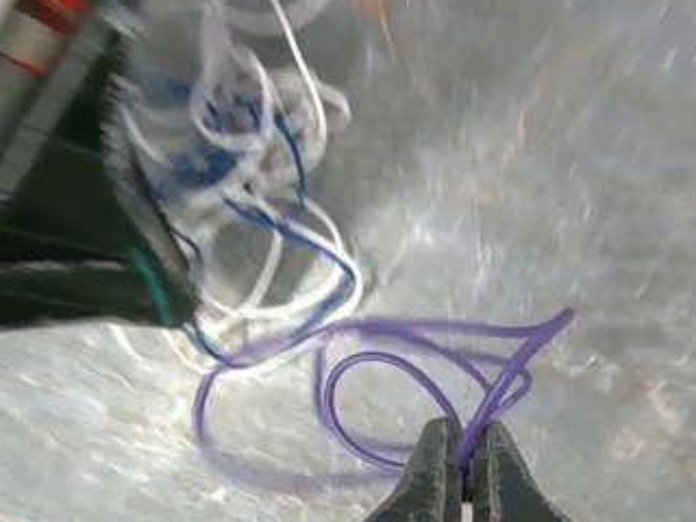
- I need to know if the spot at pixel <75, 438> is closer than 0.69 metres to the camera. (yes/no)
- Yes
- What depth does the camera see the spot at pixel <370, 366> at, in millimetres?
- Around 301 millimetres.
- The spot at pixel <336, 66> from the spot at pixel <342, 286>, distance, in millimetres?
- About 76 millimetres, straight-line.
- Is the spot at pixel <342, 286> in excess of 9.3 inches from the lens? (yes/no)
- Yes
